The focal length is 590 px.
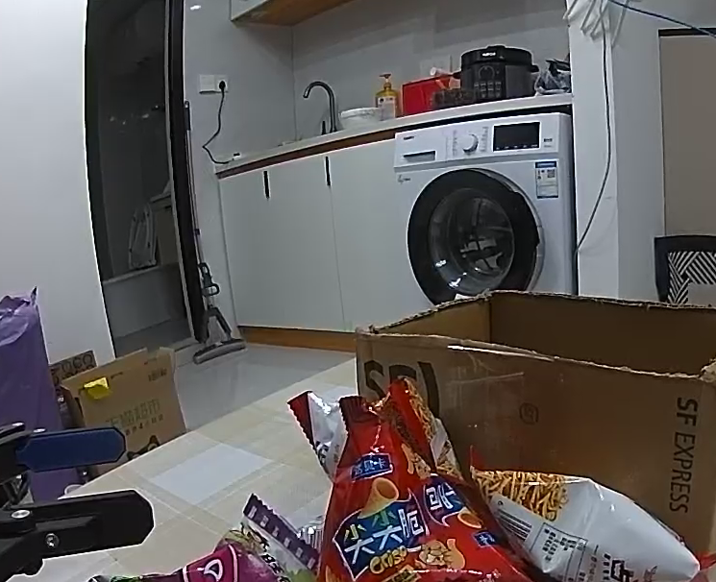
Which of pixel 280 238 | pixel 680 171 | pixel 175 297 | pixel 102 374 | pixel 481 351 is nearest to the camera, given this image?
pixel 481 351

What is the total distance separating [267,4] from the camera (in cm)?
294.9

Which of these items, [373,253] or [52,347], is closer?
[52,347]

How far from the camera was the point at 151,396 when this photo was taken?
1723 mm

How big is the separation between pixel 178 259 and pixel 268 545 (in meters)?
3.565

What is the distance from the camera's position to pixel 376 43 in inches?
115.45

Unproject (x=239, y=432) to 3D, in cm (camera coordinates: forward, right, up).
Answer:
(54.0, -11.4, -12.6)

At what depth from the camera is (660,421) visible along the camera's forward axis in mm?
231

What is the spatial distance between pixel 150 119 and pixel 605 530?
370.7 centimetres

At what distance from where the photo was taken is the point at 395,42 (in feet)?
9.349

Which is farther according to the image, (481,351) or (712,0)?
(712,0)

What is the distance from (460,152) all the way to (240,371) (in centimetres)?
142.3

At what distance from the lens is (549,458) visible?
274mm

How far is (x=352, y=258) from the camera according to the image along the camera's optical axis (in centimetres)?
258.0

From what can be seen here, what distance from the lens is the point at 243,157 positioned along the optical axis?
9.864 ft

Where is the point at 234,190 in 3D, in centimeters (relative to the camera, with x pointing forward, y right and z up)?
(308.0, -66.6, 54.6)

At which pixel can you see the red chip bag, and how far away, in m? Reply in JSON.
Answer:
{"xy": [407, 545], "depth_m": 0.203}

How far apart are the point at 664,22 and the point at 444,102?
3.150ft
